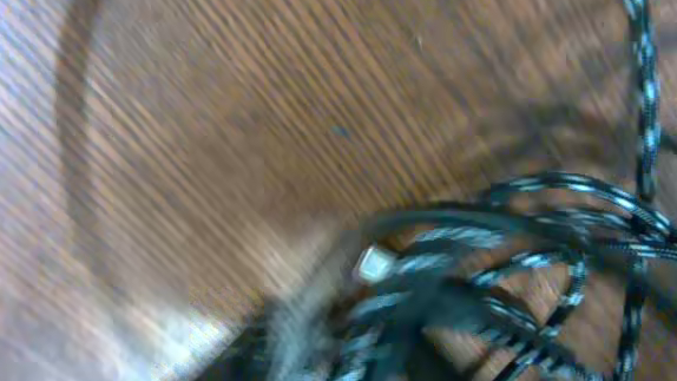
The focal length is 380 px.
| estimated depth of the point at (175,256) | 90 mm. |
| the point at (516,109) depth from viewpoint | 97 mm. |
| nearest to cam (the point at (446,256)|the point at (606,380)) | The point at (446,256). |
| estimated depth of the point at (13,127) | 78 mm. |
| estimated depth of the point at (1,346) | 87 mm. |
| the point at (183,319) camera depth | 94 mm. |
